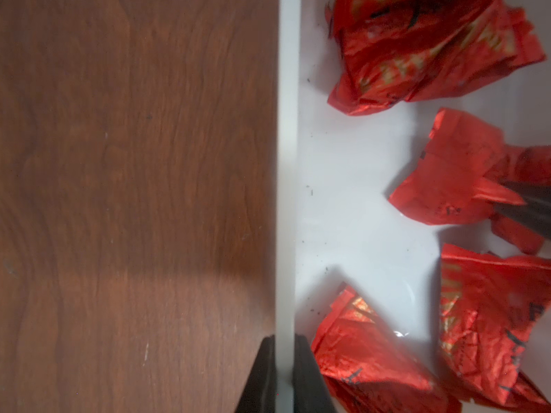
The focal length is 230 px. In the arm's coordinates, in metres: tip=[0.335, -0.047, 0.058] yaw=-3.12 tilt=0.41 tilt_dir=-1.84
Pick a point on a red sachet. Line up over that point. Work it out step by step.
Red sachet: at (375, 376)
Spot straight below the gripper: (287, 339)
Gap right in the image ≈ 0.052 m
Gap up in the image ≈ -0.041 m
Image right, in the arm's axes = (cos(yaw), sin(yaw)) = (cos(-3.12), sin(-3.12)) = (-1.000, -0.022)
Image up, in the arm's axes = (-sin(yaw), cos(yaw)) = (0.022, -1.000)
Move = gap right · image right + gap up · image up = 0.052 · (-1.000, -0.022) + (-0.041) · (0.022, -1.000) = (-0.053, 0.040) m
New position = tip + move = (0.335, -0.047) + (-0.053, 0.040) = (0.282, -0.007) m
Distance to move = √((-0.053)² + 0.040²) = 0.066 m
Already lined up (within 0.02 m)? 0.066 ≥ 0.02, so no
